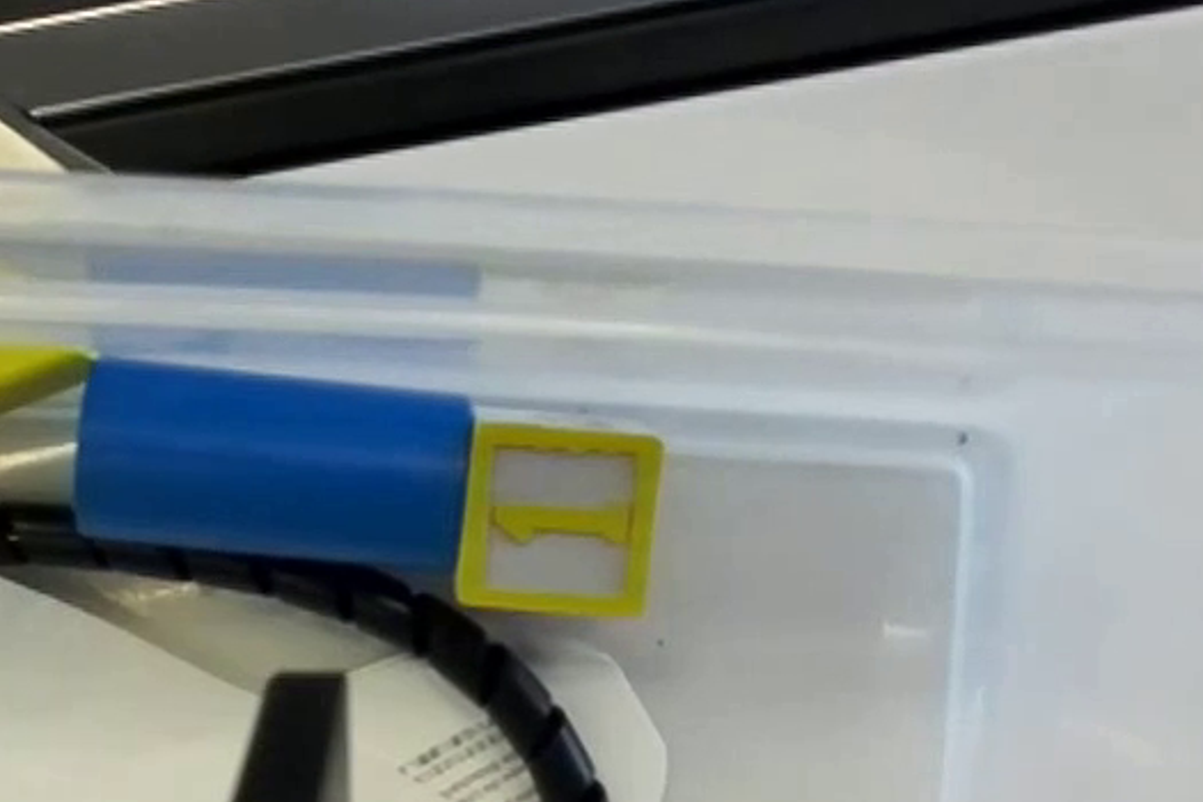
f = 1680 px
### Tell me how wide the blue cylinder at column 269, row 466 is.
approx. 1.1 in

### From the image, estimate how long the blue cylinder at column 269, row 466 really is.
approx. 2.3 in

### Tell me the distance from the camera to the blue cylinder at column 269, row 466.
approx. 10.2 in

